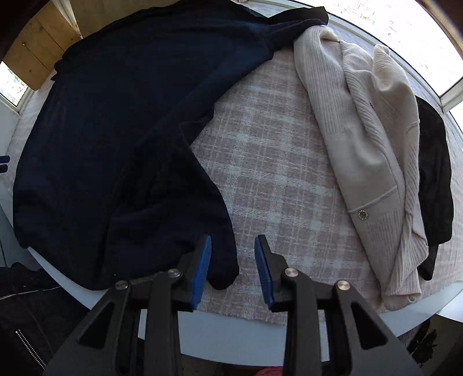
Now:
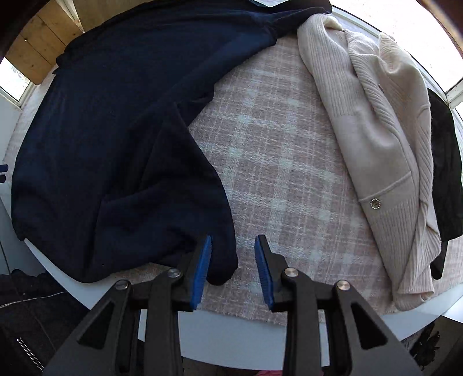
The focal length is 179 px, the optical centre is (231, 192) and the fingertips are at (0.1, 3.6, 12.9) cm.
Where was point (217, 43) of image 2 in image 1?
[216, 58]
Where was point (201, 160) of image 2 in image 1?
[204, 179]
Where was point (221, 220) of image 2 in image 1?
[223, 231]
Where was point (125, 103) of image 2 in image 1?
[129, 121]
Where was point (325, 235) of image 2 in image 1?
[316, 244]
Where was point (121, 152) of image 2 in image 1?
[129, 169]
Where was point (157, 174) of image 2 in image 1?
[163, 191]
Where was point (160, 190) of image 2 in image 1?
[166, 206]
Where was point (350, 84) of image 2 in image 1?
[343, 101]
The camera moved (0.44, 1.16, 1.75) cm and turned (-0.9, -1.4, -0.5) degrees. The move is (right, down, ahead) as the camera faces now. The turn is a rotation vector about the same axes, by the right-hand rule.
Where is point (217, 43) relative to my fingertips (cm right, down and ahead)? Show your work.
Same point in image 1: (216, 58)
Lens distortion: too large to triangulate
Estimated depth: about 17.7 cm
Right of the camera: about -2.0 cm
Down from the camera: about -20.3 cm
From the fingertips = (right, down, depth) - fingertips = (-2.0, -20.3, 17.7) - (0.1, 3.6, 12.9) = (-2.1, -23.9, 4.8) cm
Between the fingers? no
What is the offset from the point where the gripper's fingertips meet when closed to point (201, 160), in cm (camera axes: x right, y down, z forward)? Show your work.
Same point in image 1: (204, 179)
Lens distortion: small
With the camera's turn undone = (204, 179) rotated by (0.9, 1.4, 0.5) degrees = (209, 176)
Parallax in y = 176 - 160 = 16 px
Pixels from centre = 176 - 192 = -16 px
Depth = (focal length * move down - pixels from centre * move ahead) / parallax = (179 * 1.16 - (-16) * 1.75) / 16 = (207.64 - (-28)) / 16 = 235.64 / 16 = 14.7 cm
Right of the camera: about -2.6 cm
Down from the camera: about -2.8 cm
From the fingertips = (right, down, depth) - fingertips = (-2.6, -2.8, 14.7) - (0.1, 3.6, 12.9) = (-2.7, -6.4, 1.8) cm
Between the fingers? no
